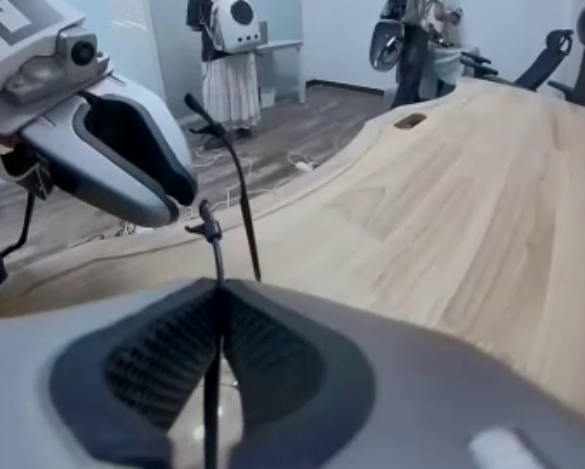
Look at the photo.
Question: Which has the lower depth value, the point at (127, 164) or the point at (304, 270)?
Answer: point at (127, 164)

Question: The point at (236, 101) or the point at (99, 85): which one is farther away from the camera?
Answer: point at (236, 101)

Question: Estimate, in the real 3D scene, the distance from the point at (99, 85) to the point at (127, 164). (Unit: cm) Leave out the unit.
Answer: 7.0

